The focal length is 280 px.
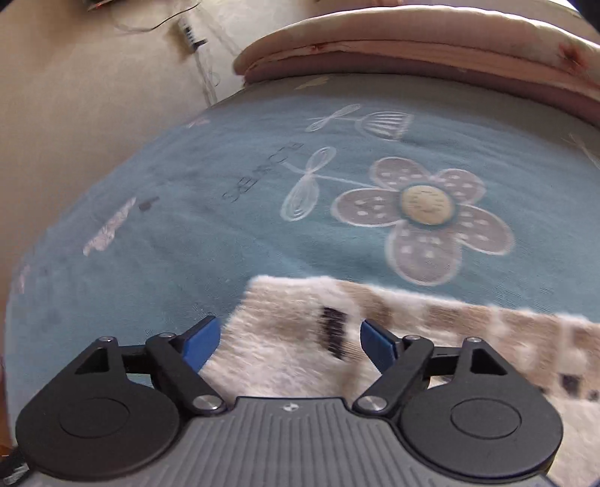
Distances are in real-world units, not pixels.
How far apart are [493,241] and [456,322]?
96 millimetres

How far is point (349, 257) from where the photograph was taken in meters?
0.22

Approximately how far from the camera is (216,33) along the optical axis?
1.12m

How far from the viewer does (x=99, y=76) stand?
827 mm

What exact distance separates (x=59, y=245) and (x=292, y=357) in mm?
555

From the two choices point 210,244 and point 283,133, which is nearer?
point 210,244

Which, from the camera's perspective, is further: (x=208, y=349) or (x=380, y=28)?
(x=380, y=28)

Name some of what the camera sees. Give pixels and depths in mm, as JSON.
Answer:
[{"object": "fuzzy garment", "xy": [284, 318], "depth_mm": 186}]

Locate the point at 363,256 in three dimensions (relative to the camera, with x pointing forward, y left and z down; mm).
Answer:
(221, -58, -1)

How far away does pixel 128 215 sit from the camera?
1.302ft

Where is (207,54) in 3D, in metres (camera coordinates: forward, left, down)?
(1.144, 0.445, -1.076)

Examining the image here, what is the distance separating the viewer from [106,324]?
0.812 feet

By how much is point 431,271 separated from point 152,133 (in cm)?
138.0

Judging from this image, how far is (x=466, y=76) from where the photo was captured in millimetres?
436

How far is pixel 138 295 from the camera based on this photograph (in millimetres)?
263

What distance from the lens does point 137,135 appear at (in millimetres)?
1100

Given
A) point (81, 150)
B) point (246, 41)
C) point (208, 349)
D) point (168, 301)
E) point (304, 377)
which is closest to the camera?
point (208, 349)

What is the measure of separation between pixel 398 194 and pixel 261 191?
0.508ft
